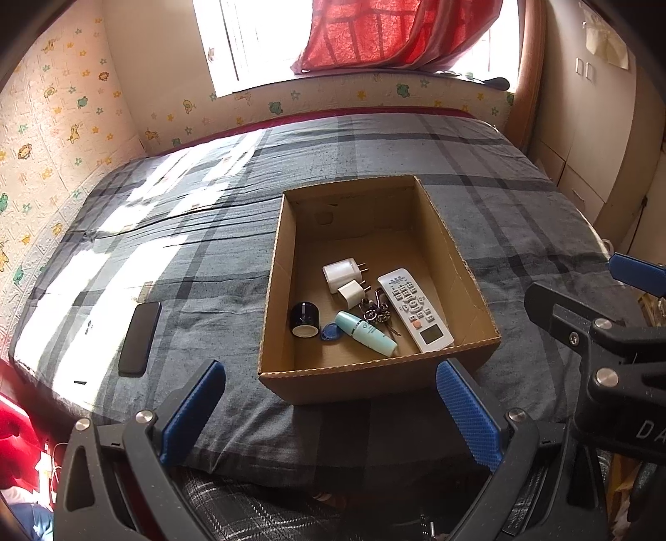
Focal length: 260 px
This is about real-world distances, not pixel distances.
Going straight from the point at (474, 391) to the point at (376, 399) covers 0.221 metres.
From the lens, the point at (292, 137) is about 0.816 metres away.
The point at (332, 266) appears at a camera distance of 0.388 metres.
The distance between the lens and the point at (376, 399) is 0.284 metres.
